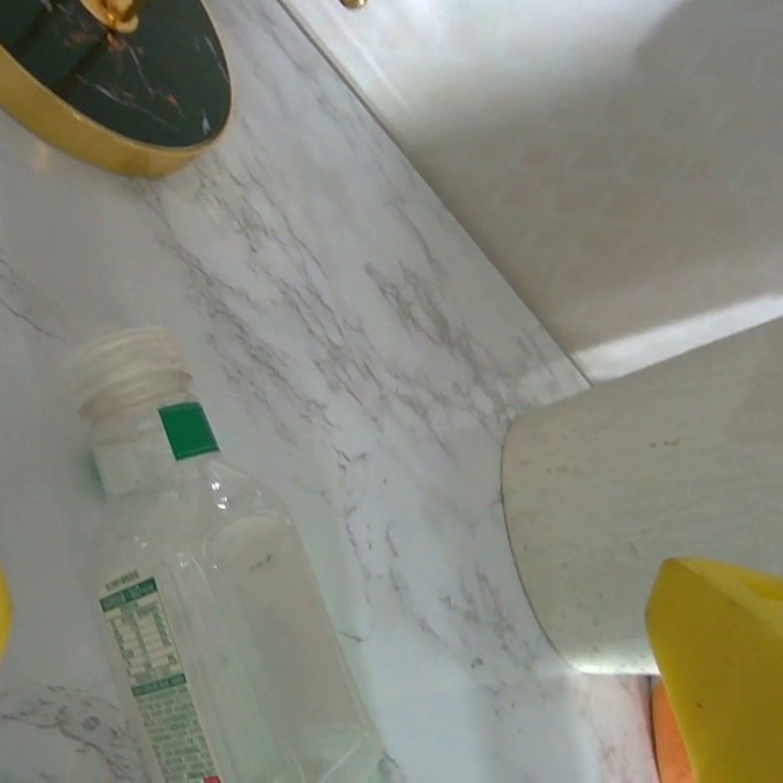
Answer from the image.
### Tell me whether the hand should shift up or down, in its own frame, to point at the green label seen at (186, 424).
down

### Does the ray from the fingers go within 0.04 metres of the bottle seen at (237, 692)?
No.

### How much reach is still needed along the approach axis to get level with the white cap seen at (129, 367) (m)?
0.118

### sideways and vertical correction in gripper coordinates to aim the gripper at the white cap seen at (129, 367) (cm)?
6.6 left, 2.5 down

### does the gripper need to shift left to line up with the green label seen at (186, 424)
Yes.

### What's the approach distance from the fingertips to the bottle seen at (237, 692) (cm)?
4.5

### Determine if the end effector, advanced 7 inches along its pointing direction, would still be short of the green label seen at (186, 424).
No.

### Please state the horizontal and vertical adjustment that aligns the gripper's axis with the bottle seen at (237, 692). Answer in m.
0.025 left, 0.090 down

